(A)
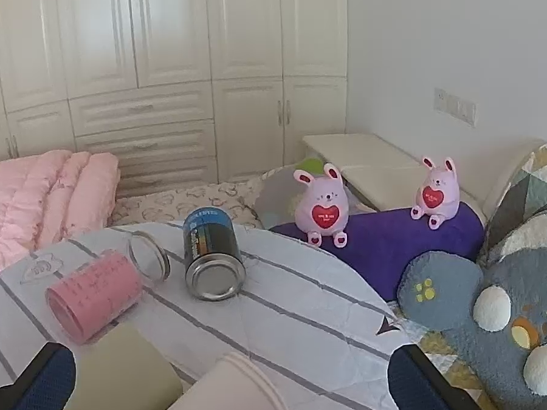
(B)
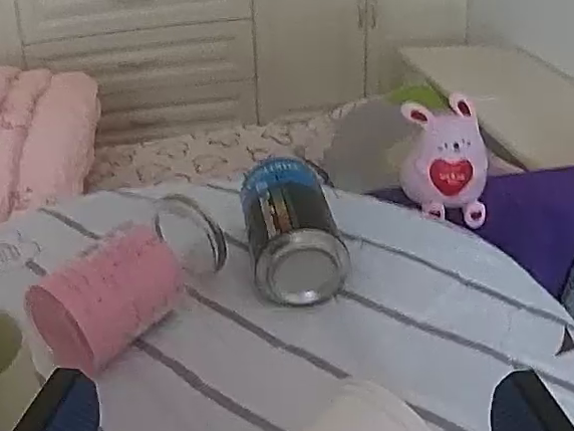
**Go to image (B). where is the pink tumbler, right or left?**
Left.

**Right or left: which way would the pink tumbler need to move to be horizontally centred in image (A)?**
Right.

